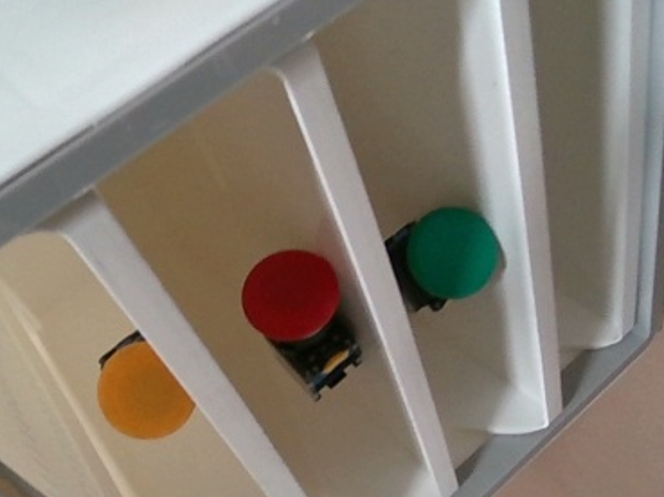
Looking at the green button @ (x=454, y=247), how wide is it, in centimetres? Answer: The green button @ (x=454, y=247): about 3.8 centimetres.
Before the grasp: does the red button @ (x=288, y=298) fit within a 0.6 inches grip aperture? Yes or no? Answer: no
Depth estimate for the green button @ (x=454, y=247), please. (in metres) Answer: Looks like 0.292 metres.
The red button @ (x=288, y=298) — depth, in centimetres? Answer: Close to 27.4 centimetres.
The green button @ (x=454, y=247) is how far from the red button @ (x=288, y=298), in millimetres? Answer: Close to 74 millimetres.
